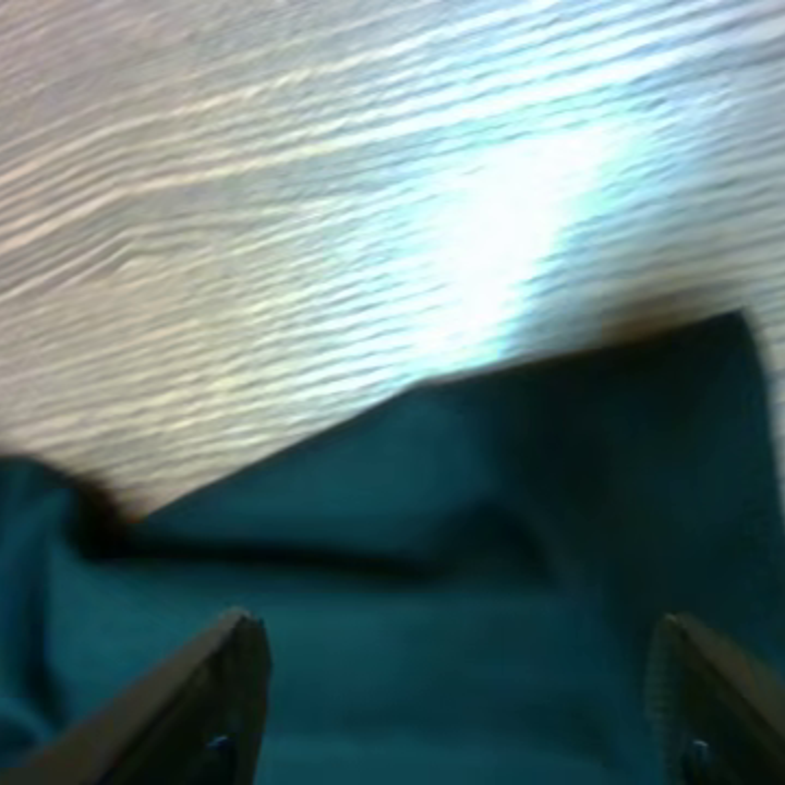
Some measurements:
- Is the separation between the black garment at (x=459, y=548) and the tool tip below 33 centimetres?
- yes
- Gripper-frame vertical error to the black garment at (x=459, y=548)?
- down 7.4 centimetres
